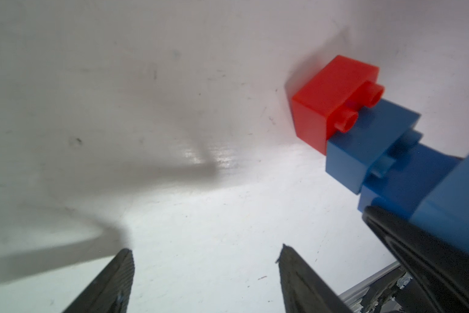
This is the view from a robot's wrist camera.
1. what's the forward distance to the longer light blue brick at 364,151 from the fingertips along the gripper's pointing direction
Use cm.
1.5
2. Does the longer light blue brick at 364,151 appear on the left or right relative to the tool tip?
right
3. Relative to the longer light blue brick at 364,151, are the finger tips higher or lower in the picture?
lower
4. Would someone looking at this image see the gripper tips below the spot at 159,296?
no
